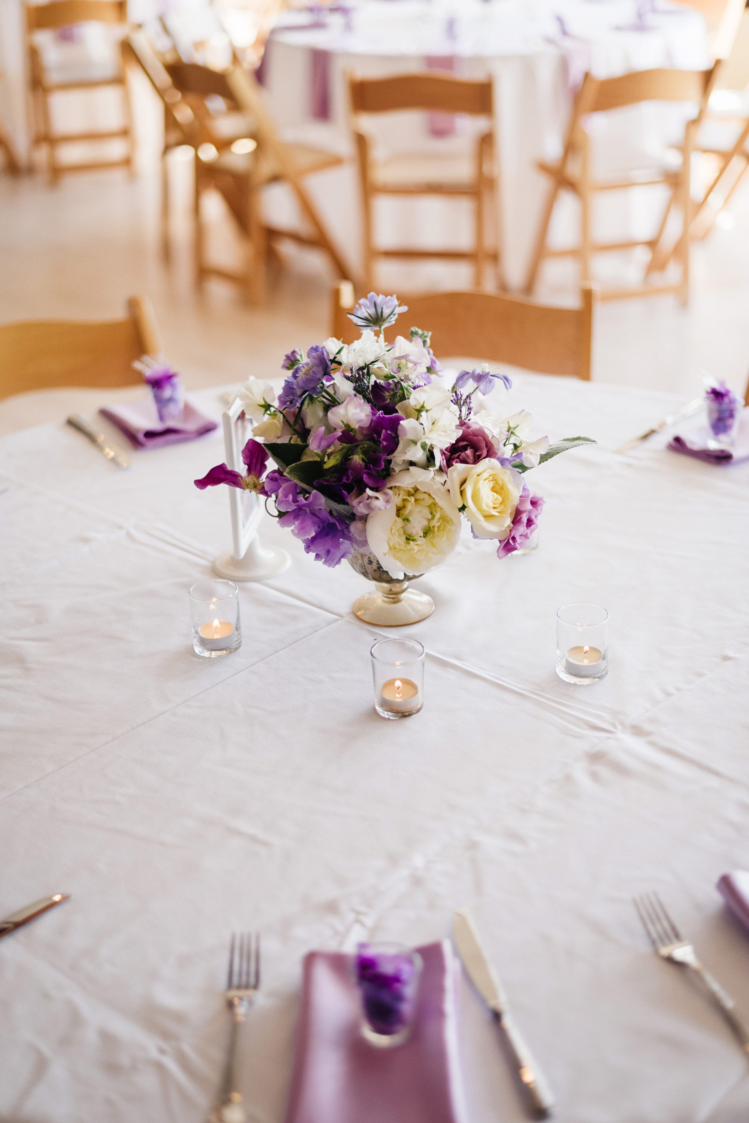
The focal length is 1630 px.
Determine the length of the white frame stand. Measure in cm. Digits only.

21

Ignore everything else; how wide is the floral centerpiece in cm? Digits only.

31

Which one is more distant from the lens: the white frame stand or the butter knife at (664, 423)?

butter knife

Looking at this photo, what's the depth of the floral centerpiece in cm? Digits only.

163

